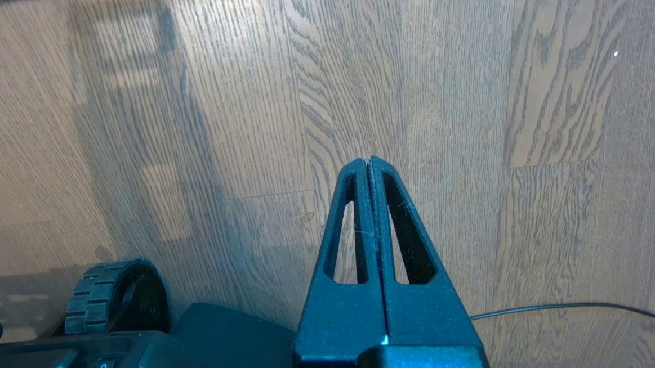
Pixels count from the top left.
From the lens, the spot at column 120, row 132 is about 47.1 centimeters away.
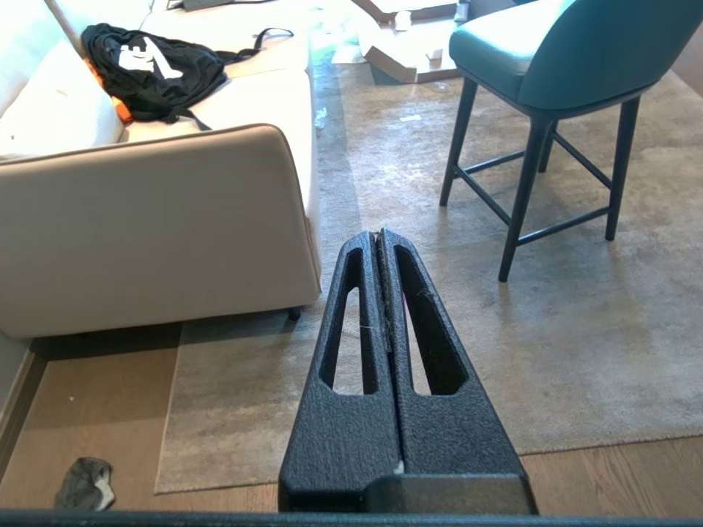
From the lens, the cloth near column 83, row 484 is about 108.7 centimeters away.
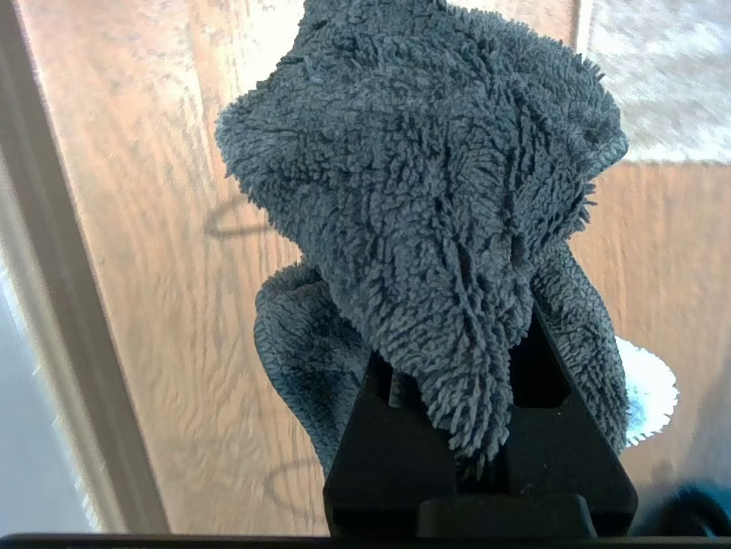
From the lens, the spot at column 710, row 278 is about 43.2 centimeters away.
